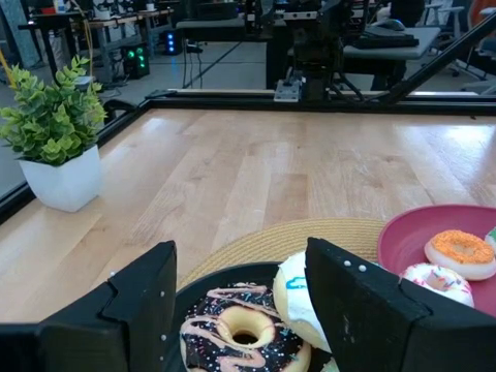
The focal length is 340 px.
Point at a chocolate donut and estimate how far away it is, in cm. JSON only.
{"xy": [238, 337], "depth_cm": 22.8}
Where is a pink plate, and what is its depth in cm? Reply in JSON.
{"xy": [422, 222], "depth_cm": 33.0}
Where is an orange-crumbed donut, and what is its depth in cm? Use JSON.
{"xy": [460, 246], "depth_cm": 28.2}
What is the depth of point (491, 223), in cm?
32.1
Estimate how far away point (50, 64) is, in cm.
357.0
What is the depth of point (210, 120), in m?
0.687
